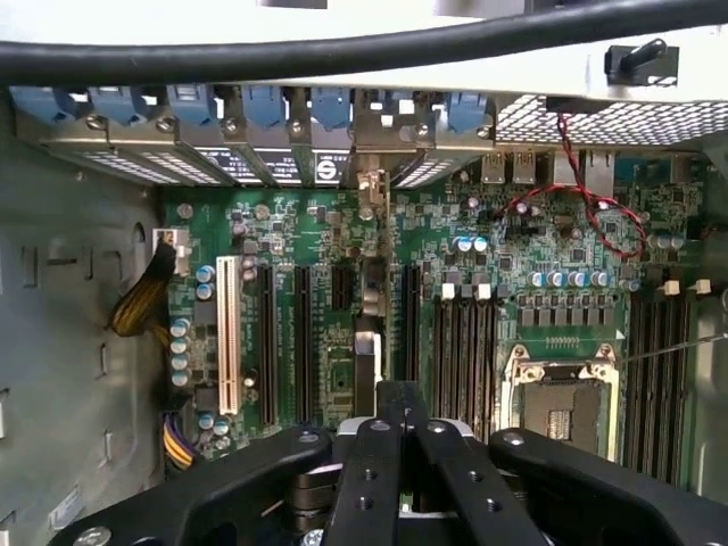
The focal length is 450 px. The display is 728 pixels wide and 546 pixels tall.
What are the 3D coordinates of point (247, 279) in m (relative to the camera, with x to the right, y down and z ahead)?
(-0.064, 0.001, 0.246)

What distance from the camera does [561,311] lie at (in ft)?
0.86

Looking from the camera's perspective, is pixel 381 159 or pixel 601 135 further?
pixel 601 135

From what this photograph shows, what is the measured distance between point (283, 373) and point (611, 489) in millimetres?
194

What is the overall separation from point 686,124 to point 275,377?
0.756 ft

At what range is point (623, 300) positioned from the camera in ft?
0.90

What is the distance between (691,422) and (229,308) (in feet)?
0.97

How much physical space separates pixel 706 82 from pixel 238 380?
230 millimetres

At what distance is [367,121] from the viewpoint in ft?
0.47

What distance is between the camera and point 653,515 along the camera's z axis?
78 mm

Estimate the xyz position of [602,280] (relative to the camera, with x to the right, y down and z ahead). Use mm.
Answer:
(142, 1, 264)

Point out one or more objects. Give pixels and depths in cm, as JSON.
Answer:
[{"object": "gpu", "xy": [366, 354], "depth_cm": 19.3}, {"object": "CPU socket", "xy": [567, 404], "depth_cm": 27.3}]

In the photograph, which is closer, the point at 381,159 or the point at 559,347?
the point at 381,159

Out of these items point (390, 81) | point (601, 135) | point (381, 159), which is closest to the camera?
point (390, 81)

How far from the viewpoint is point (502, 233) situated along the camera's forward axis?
26.4cm

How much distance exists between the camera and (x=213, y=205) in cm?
24.8

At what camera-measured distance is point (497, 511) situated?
7.8cm

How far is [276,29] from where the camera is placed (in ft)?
0.32
